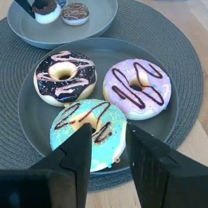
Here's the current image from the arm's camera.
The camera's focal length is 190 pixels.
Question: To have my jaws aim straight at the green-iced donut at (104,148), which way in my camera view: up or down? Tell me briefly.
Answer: Down, in the image.

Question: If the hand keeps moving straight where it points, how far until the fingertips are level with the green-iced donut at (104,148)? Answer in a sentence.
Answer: It's 0.052 metres.

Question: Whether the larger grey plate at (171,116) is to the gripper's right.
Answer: yes

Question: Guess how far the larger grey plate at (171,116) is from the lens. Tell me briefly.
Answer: Looks like 0.215 metres.

